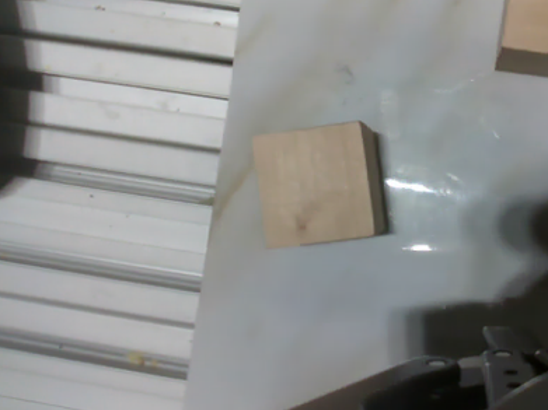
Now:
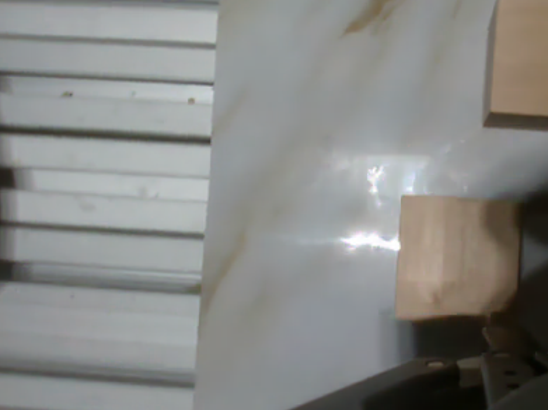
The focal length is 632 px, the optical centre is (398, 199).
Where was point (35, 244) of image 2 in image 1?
[59, 145]
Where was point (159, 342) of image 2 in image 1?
[168, 248]
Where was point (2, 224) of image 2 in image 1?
[29, 124]
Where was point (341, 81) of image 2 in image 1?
[362, 15]
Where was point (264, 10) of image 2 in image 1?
out of view
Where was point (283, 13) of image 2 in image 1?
out of view
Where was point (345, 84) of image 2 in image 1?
[366, 18]
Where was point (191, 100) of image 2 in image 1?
[217, 23]
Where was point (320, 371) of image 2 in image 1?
[318, 289]
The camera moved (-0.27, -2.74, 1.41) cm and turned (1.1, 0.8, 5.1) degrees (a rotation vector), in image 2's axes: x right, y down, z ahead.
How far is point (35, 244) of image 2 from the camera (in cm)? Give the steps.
Match in image 1: (59, 145)
Lens distortion: small
Without the rotation = (59, 145) rotated by (-1.1, -0.8, -5.1) degrees = (45, 188)
Shift in y = 188 - 244 = -56 px
Pixels from centre = 188 - 199 = -11 px
Depth = (focal length × move down - pixels from centre × move ahead) / shift = (632 × (-2.74) - (-11) × 1.41) / (-56) = (-1731.68 - (-15.51)) / (-56) = -1716.17 / (-56) = 30.6 cm
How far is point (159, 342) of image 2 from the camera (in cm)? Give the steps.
Match in image 1: (168, 248)
Lens distortion: small
Without the rotation = (168, 248) rotated by (-1.1, -0.8, -5.1) degrees = (163, 281)
Shift in y = 281 - 342 = -61 px
Pixels from centre = 281 - 199 = 82 px
Depth = (focal length × move down - pixels from centre × move ahead) / shift = (632 × (-2.74) - 82 × 1.41) / (-61) = (-1731.68 - 115.62) / (-61) = -1847.3 / (-61) = 30.3 cm
